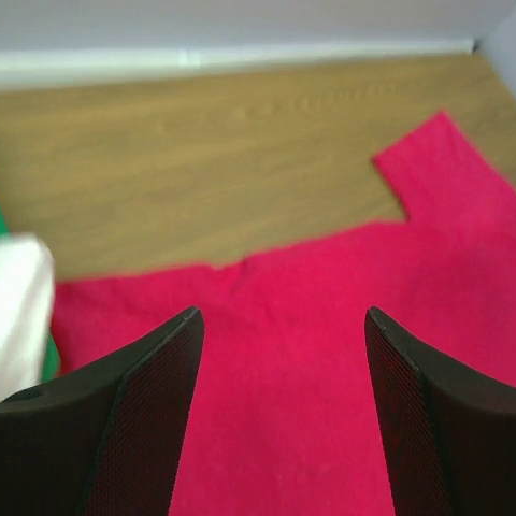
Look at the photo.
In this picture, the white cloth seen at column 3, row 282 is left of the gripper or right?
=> Left, I think.
